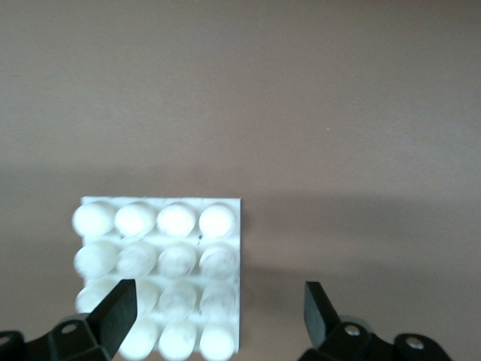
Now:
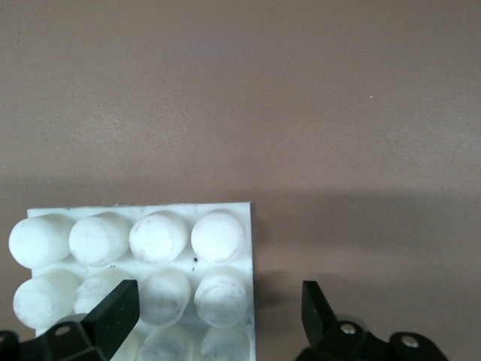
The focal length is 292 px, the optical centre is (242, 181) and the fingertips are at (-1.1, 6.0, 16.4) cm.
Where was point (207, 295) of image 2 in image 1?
[208, 260]
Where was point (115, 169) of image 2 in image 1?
[145, 171]
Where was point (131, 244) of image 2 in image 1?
[158, 224]
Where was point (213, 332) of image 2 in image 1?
[211, 285]
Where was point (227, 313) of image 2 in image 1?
[221, 272]
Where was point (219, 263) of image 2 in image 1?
[217, 239]
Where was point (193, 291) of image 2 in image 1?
[199, 258]
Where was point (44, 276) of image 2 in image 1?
[97, 243]
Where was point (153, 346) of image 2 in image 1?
[169, 294]
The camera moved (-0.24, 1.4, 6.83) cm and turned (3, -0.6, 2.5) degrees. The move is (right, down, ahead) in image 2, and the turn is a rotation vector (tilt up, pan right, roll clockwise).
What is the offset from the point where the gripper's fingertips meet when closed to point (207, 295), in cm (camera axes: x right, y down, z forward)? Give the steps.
Same point in image 1: (208, 260)
Lens distortion: small
With the camera's turn undone = (208, 260) rotated by (-3, 0.6, -2.5) degrees = (214, 278)
Disparity in y = 278 − 295 = -17 px
Pixels from centre = 278 − 181 = 97 px
Depth = (focal length × move down − pixels from centre × move ahead) / disparity = (292 × 1.4 − 97 × 6.83) / (-17) = (408.8 − 662.51) / (-17) = -253.71 / (-17) = 14.9 cm
Right of the camera = (x − centre x) × depth / focal length = (207 − 242) × 14.9 / 292 = -1.8 cm
Down from the camera = (y − centre y) × depth / focal length = (295 − 181) × 14.9 / 292 = 5.8 cm
From the fingertips = (right, down, depth) − fingertips = (-1.8, 5.8, 14.9) − (-1.1, 6.0, 16.4) = (-0.7, -0.2, -1.5) cm
If I closed now, would that point be between the fingertips? yes
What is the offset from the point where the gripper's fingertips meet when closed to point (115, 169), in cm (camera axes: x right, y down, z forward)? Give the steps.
Same point in image 1: (145, 171)
Lens distortion: small
With the camera's turn undone = (145, 171) rotated by (-3, 0.6, -2.5) degrees = (148, 190)
Disparity in x = 148 − 115 = 33 px
Pixels from centre = 148 − 242 = -94 px
Depth = (focal length × move right − pixels from centre × move ahead) / disparity = (292 × (-0.24) − (-94) × 6.83) / 33 = (-70.08 − (-642.02)) / 33 = 571.94 / 33 = 17.3 cm
Right of the camera = (x − centre x) × depth / focal length = (115 − 242) × 17.3 / 292 = -7.5 cm
Down from the camera = (y − centre y) × depth / focal length = (169 − 181) × 17.3 / 292 = -0.7 cm
From the fingertips = (right, down, depth) − fingertips = (-7.5, -0.7, 17.3) − (-1.1, 6.0, 16.4) = (-6.4, -6.7, 0.9) cm
If I closed now, would that point be between the fingertips? no
